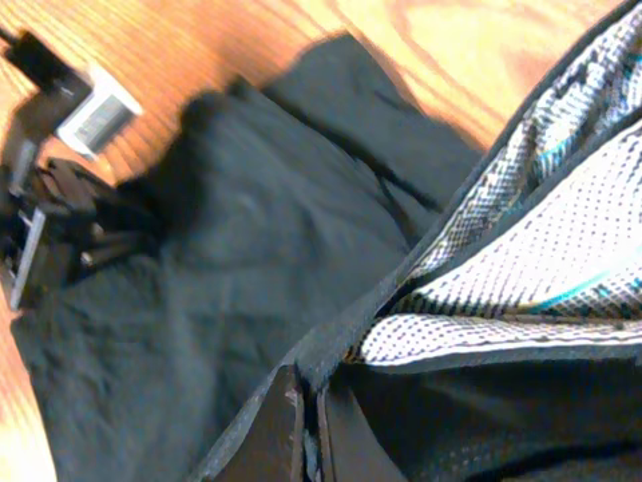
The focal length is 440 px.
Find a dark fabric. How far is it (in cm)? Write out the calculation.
Position in the image: (297, 189)
Edges: (49, 441), (390, 82)
Span in the image = sqrt((390 - 49)^2 + (441 - 82)^2) = 495 px
True span: about 35.4 cm
Distance from the camera = focal length * true span / span in the image = 440 * 35.4 / 495 = 31.5 cm
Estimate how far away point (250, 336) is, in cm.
28.7
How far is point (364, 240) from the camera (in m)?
0.283
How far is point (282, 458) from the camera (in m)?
0.062
